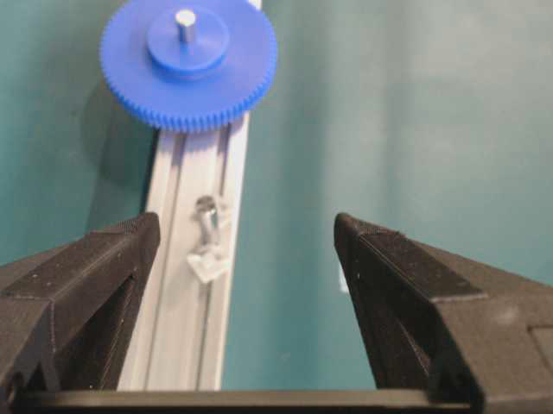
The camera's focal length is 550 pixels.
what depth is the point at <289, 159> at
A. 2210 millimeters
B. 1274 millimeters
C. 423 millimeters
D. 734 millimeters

C

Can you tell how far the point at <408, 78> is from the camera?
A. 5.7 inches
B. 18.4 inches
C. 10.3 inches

B

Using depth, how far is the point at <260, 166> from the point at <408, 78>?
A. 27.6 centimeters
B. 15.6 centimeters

B

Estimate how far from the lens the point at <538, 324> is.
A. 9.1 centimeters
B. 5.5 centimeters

A

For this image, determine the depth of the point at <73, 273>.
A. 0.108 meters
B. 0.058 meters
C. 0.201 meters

A

